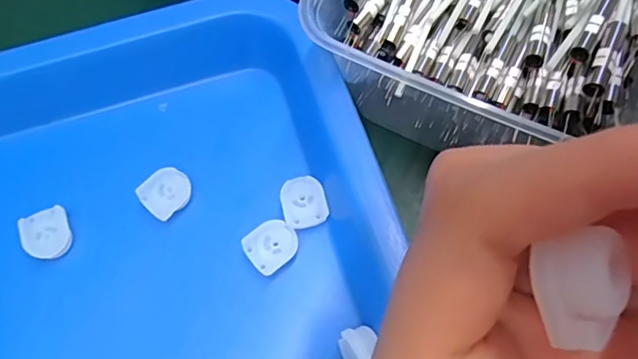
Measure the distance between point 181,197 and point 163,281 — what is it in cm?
3.3

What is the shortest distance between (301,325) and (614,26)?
0.144 meters

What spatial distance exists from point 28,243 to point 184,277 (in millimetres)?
58

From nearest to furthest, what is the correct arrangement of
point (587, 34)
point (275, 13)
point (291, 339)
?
point (587, 34), point (291, 339), point (275, 13)

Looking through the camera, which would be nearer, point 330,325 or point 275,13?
point 330,325

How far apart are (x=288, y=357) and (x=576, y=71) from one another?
0.134 meters

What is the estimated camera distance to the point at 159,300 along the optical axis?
19.9 centimetres

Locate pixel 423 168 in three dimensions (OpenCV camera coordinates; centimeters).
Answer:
(4.1, -0.4, 20.9)

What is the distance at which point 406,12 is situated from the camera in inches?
7.27

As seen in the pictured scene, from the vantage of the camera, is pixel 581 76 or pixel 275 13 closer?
pixel 581 76

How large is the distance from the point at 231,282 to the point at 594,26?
0.151m

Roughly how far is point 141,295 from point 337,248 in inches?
3.00

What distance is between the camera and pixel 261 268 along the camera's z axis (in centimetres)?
19.1

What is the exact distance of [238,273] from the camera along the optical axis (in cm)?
20.1

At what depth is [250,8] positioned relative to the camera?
0.705ft

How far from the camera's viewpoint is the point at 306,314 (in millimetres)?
191

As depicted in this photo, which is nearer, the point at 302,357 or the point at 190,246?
the point at 302,357

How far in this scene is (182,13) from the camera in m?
0.216

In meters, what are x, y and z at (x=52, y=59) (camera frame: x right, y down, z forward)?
(-0.106, -0.048, 0.210)

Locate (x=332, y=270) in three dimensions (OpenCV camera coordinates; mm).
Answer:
(5, 33, 195)

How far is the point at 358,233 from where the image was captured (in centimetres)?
19.1

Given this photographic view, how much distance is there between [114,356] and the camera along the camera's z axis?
18.9cm

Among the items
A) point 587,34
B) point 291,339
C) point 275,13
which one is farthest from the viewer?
point 275,13
